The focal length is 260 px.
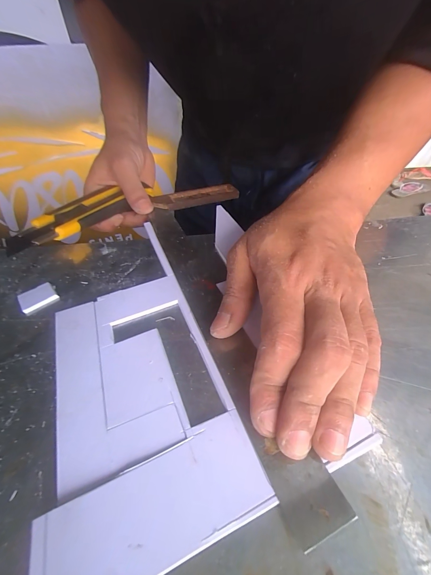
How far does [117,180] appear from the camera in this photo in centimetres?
27.0

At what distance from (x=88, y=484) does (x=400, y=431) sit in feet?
0.49

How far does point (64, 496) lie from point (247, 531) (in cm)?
7.9

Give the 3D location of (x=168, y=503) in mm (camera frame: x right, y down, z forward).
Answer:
(-20, 91, 108)

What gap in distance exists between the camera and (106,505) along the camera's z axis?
0.348 feet

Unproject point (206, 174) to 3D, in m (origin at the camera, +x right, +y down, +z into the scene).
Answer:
(-0.018, -0.229, 0.518)

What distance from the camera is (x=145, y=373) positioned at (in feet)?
0.48

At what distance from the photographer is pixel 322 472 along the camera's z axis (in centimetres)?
11.4

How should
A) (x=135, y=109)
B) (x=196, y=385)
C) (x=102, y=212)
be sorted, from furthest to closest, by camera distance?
1. (x=135, y=109)
2. (x=102, y=212)
3. (x=196, y=385)

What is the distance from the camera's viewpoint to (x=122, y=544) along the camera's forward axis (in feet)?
0.32

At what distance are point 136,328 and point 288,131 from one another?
0.42 m

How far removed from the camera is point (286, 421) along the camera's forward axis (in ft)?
0.38

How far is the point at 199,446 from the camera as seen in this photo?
0.399 feet

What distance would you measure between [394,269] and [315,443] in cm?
16.0

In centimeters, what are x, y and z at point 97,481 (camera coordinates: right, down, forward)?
(-5.2, 8.6, 11.3)

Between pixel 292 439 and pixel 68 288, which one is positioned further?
pixel 68 288

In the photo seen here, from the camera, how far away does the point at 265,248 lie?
0.16 metres

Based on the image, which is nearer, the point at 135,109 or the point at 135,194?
the point at 135,194

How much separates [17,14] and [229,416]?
3.682 ft

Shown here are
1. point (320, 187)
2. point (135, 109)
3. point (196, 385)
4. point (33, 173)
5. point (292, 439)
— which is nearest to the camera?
point (292, 439)

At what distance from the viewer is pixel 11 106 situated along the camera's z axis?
690 millimetres

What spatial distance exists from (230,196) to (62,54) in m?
0.85

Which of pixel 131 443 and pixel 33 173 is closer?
pixel 131 443
